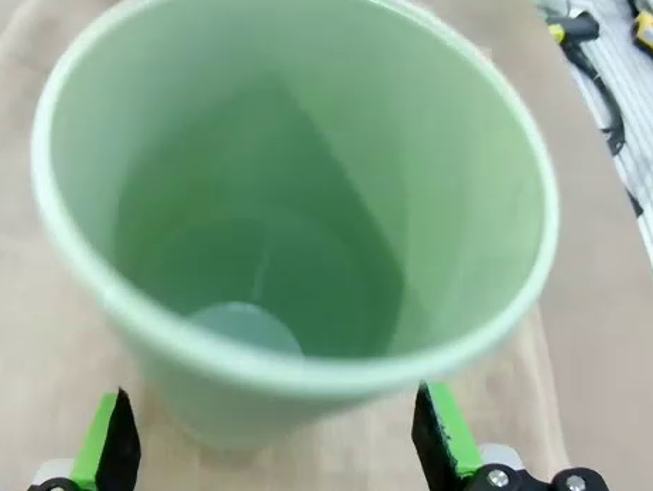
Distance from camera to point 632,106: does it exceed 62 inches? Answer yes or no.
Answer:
no
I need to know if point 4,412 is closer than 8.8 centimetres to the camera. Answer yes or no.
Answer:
no
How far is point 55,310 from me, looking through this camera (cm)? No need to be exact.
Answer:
21 centimetres
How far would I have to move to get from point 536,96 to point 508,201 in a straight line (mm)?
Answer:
331 millimetres
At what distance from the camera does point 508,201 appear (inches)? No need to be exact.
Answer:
4 inches
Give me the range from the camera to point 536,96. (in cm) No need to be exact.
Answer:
38 centimetres
